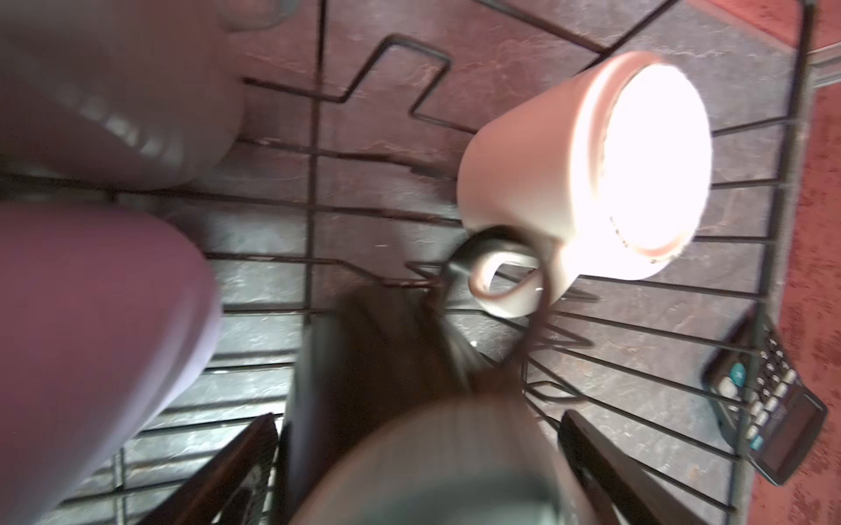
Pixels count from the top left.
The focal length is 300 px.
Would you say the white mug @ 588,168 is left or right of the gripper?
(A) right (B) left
A
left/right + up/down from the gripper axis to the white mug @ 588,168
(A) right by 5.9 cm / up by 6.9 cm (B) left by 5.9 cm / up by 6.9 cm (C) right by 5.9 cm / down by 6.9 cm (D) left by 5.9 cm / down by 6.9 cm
A
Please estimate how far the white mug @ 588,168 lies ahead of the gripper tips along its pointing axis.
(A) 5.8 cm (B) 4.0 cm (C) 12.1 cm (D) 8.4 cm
B
